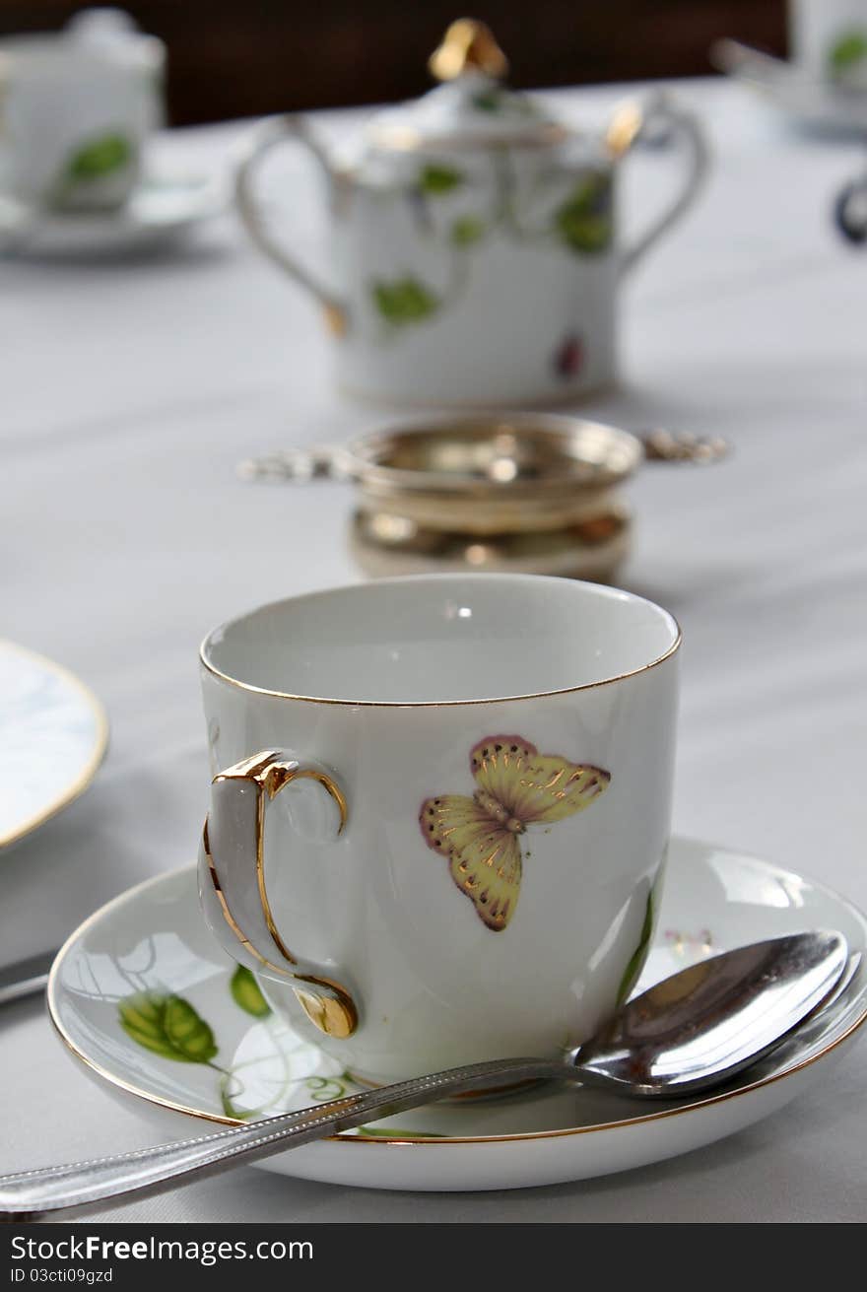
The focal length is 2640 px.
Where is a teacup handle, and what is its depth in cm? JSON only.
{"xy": [248, 887], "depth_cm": 40.2}
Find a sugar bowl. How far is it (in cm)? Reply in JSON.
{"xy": [473, 237], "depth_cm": 80.4}
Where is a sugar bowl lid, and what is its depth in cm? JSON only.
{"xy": [465, 101], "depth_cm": 82.2}
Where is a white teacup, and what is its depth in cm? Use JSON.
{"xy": [440, 810], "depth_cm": 40.5}
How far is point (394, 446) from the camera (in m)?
0.674
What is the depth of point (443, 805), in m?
0.405
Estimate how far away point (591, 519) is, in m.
0.636
